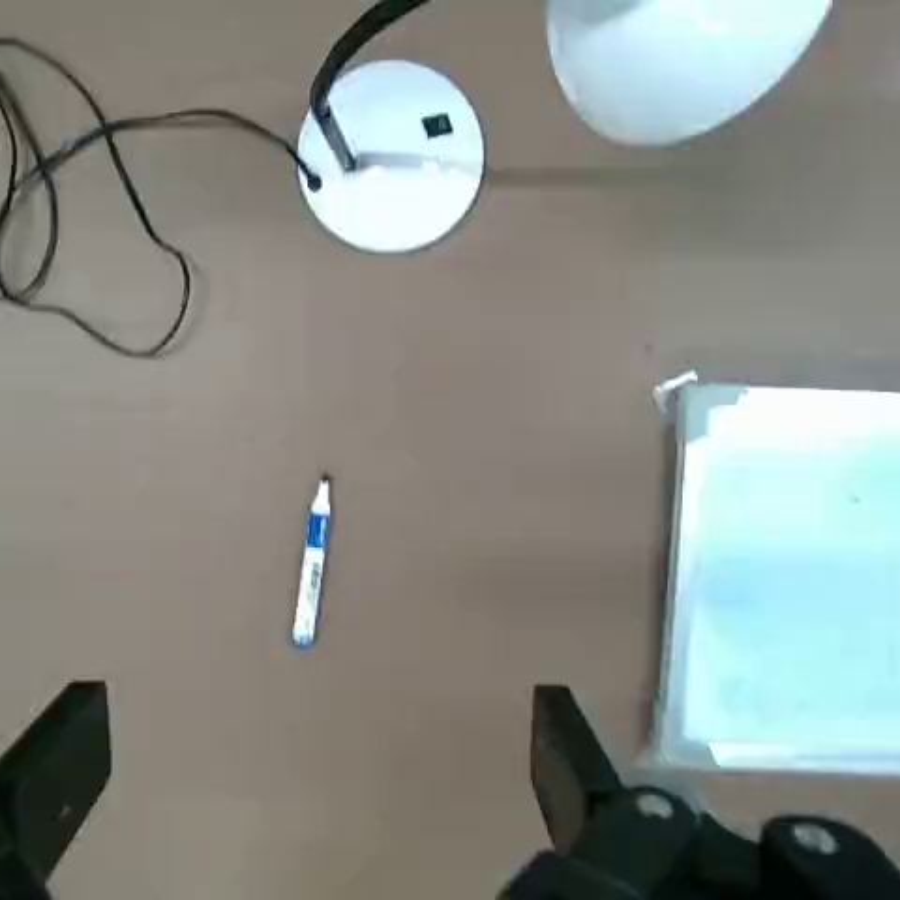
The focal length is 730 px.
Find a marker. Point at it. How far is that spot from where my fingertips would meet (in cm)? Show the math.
Where the fingertips would meet: at (324, 696), depth ≈ 15.6 cm
Marker: at (319, 510), depth ≈ 56.1 cm
Forward = object depth − fingertip depth = 56.1 − 15.6 = 40.5 cm
Right of the fingertips ≈ -2.5 cm
Down from the fingertips ≈ -1.2 cm
Distance = √(forward² + right² + down²) = √(40.5² + (-2.5)² + (-1.2)²) = 40.6 cm
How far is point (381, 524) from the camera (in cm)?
57.0
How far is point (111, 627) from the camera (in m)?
0.582
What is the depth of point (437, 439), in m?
0.565
